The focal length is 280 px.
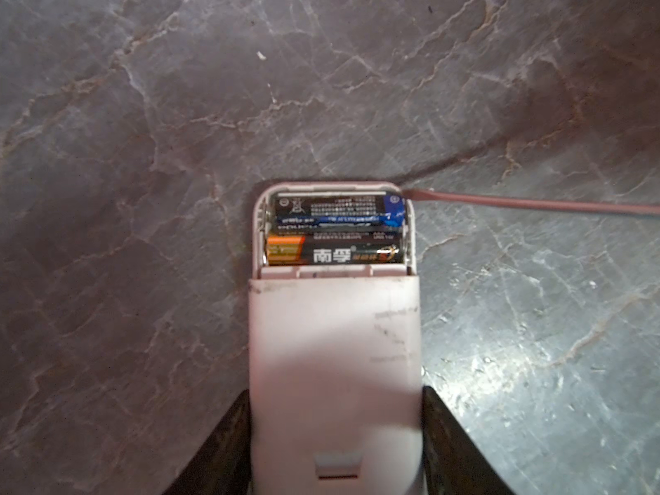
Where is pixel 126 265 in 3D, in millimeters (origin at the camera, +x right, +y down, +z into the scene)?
(-73, 6, 102)

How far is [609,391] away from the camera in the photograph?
0.323 ft

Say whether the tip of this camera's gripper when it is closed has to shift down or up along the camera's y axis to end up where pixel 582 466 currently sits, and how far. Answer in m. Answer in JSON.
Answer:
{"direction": "down", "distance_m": 0.023}

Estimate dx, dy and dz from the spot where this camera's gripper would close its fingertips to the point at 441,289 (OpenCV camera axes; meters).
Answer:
(0.039, -0.036, 0.006)

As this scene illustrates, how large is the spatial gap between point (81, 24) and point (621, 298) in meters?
0.222

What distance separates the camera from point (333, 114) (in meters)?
0.104

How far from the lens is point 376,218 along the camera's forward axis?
0.091 m

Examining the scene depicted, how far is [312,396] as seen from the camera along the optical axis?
0.271ft

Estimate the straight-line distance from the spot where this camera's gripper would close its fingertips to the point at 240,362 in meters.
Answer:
0.035

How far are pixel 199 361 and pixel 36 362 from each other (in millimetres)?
58

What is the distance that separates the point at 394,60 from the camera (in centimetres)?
10.4

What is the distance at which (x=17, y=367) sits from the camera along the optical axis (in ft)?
0.331

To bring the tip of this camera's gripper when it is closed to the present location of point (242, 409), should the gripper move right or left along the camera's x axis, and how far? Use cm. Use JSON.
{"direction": "left", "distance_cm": 2.7}

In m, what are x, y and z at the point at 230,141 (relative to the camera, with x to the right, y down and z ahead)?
(-0.037, -0.037, 0.103)

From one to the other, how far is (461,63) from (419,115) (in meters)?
0.025

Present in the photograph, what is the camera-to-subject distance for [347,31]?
10.5cm

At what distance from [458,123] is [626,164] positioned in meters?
0.065

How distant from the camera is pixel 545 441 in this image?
0.098m

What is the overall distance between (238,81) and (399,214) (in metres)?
0.076

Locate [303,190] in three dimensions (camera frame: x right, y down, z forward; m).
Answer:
(-0.009, -0.018, 0.096)

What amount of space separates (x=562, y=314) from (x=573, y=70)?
8.6cm

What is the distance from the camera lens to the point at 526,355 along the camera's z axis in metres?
0.099
